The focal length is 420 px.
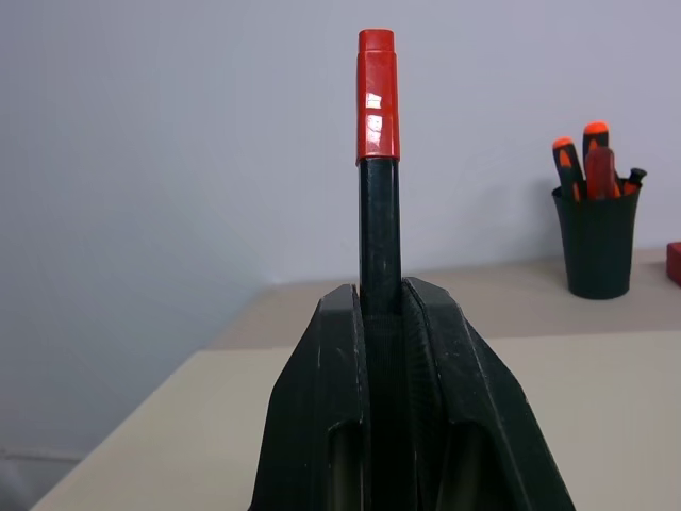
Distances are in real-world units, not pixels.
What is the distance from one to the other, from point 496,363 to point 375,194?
0.051 m

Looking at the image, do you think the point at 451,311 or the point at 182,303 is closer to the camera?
the point at 451,311

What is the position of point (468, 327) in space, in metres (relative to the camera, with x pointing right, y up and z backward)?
(0.023, -0.013, -0.075)

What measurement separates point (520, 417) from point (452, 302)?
27mm

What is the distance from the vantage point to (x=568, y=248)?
18.59 inches

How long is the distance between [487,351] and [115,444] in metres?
0.457

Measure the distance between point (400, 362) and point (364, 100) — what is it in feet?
0.218

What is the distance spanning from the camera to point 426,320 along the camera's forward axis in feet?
0.247

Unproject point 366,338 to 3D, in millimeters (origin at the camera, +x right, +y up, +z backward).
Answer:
(5, -17, -90)

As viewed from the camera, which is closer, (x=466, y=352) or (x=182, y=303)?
(x=466, y=352)

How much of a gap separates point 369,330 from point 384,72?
6.7cm

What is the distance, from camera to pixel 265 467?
0.184 ft

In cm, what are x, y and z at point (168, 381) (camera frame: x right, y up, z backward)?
(-20.9, -15.2, -50.6)

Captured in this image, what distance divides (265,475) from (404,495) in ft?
0.105

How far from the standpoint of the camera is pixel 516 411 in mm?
60

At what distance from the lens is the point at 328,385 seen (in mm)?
64

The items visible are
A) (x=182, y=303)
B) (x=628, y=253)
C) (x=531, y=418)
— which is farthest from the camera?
(x=182, y=303)

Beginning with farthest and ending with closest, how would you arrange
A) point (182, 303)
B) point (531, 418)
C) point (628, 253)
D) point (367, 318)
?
point (182, 303)
point (628, 253)
point (367, 318)
point (531, 418)

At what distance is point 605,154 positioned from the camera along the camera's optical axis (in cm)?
40.8

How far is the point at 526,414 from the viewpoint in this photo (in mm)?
60

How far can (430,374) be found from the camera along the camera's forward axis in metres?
0.064

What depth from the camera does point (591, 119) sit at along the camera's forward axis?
51.4cm
